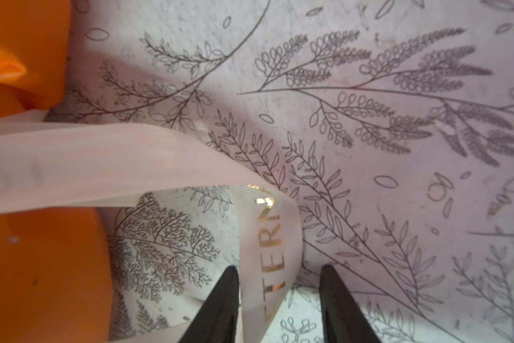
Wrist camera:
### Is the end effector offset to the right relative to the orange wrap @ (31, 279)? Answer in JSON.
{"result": true}

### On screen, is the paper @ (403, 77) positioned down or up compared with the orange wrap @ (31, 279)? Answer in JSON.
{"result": "up"}

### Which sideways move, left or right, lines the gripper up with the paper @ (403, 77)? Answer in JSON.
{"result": "right"}

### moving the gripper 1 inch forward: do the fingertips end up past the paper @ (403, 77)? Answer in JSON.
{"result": true}

